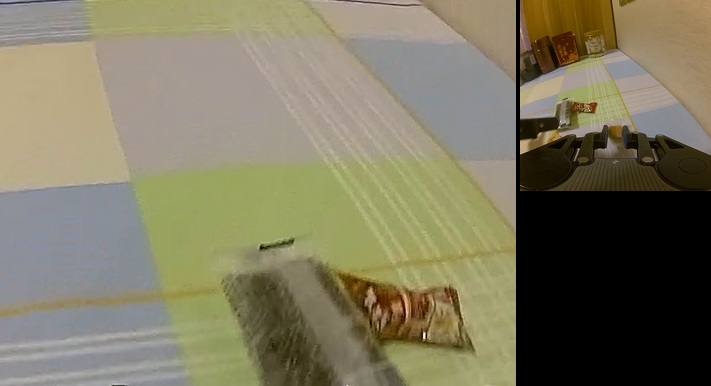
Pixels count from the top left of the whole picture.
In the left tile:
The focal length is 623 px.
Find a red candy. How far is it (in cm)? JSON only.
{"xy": [410, 312], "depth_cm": 23.0}
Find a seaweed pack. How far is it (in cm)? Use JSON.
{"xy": [315, 358], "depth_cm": 19.8}
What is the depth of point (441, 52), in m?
0.448
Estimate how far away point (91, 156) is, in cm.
28.2
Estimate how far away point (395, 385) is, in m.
0.195
